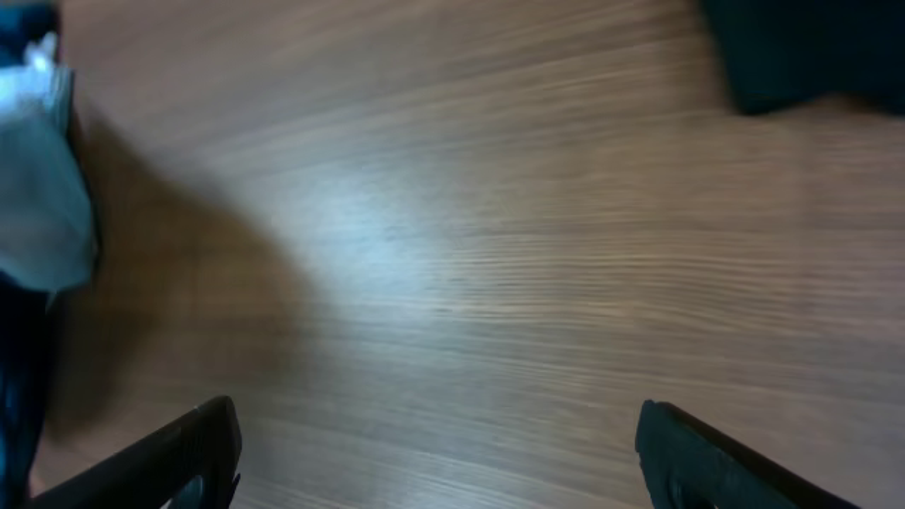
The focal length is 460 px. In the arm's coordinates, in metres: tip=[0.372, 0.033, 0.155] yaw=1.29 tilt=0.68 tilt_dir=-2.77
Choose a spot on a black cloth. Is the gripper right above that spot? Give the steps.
Black cloth: at (806, 51)
Where the gripper would land: (586, 346)
Gap right in the picture ~ 0.098 m
Gap up in the picture ~ 0.131 m
Picture right, in the arm's axes = (cos(yaw), sin(yaw)) = (cos(1.29), sin(1.29)) = (0.277, 0.961)
Picture up, in the arm's axes = (-sin(yaw), cos(yaw)) = (-0.961, 0.277)
Move = gap right * picture right + gap up * picture up = 0.098 * (0.277, 0.961) + 0.131 * (-0.961, 0.277) = (-0.099, 0.130) m
Target = tip + move = (0.372, 0.033) + (-0.099, 0.130) = (0.273, 0.163) m
Length of the move = sqrt((-0.099)**2 + 0.130**2) = 0.163 m
Lined up (within 0.02 m)? 0.163 >= 0.02, so no
